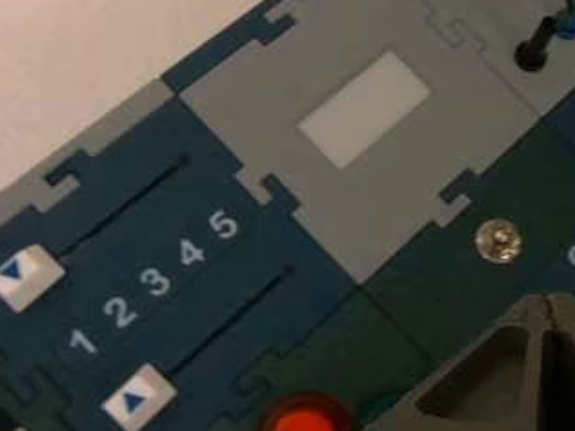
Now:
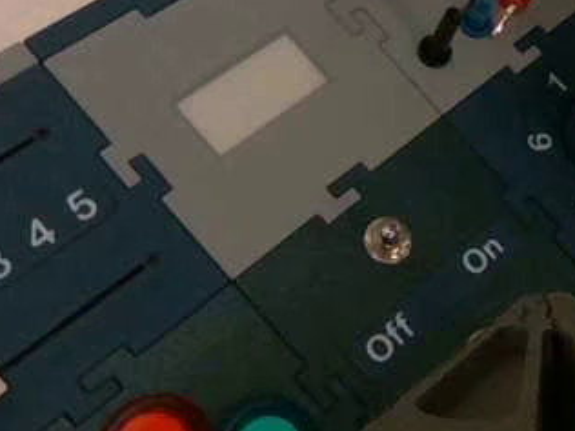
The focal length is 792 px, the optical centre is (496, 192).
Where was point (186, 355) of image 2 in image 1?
[325, 356]
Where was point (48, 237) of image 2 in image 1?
[197, 255]
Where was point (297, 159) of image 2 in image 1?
[410, 169]
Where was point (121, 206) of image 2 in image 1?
[256, 223]
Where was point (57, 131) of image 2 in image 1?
[196, 158]
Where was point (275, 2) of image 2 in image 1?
[379, 21]
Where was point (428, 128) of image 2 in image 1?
[529, 131]
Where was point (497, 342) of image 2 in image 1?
on the gripper
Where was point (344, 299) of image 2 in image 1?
[462, 298]
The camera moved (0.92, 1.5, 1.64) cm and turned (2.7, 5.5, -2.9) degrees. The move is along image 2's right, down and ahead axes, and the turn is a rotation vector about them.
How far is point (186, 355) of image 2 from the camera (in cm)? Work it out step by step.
In image 1: (325, 356)
Lens distortion: small
Without the rotation = (325, 356) rotated by (-2.7, -5.5, 2.9) degrees = (232, 389)
Parallax in x = 232 - 186 = 46 px
Pixels from centre = 232 - 496 = -264 px
Depth = (focal length × move right - pixels from centre × move ahead) / parallax = (792 × 0.92 - (-264) × 1.64) / 46 = (728.64 - (-432.96)) / 46 = 1161.6 / 46 = 25.3 cm
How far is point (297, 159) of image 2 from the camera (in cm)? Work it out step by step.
In image 1: (410, 169)
Lens distortion: small
Without the rotation = (410, 169) rotated by (-2.7, -5.5, 2.9) degrees = (332, 200)
Parallax in y = 200 - 159 = 41 px
Pixels from centre = 200 - 192 = 8 px
Depth = (focal length × move down - pixels from centre × move ahead) / parallax = (792 × 1.5 - 8 × 1.64) / 41 = (1188 - 13.12) / 41 = 1174.88 / 41 = 28.7 cm
